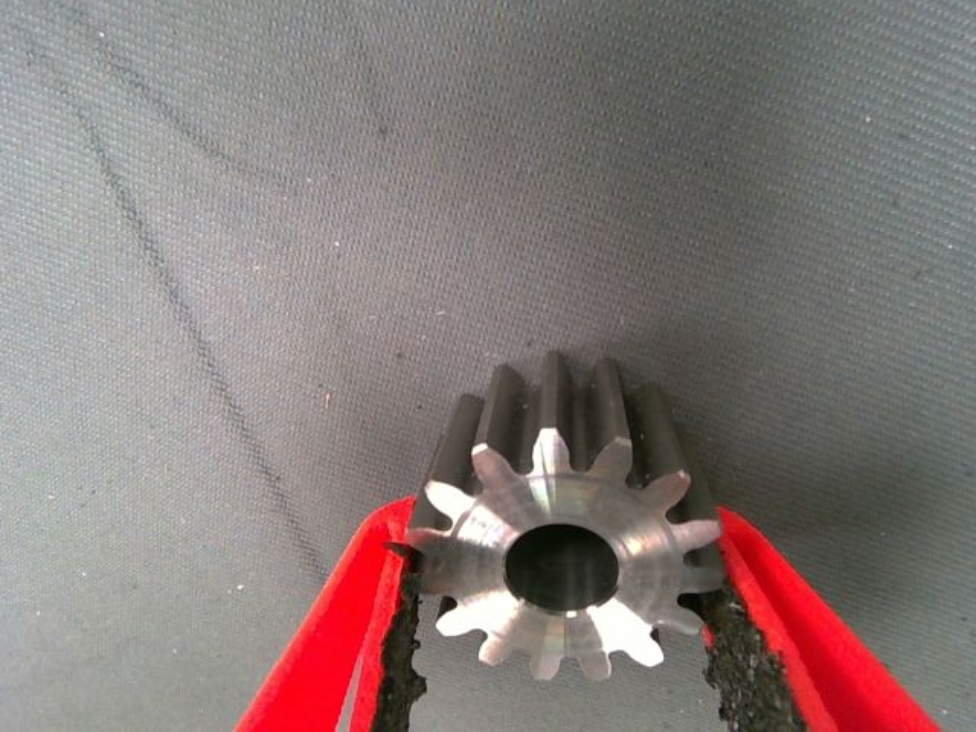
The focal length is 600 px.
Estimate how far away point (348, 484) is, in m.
0.110
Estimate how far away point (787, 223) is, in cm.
8.4
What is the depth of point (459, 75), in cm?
8.0
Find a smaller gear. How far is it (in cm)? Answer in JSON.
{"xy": [557, 557], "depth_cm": 8.1}
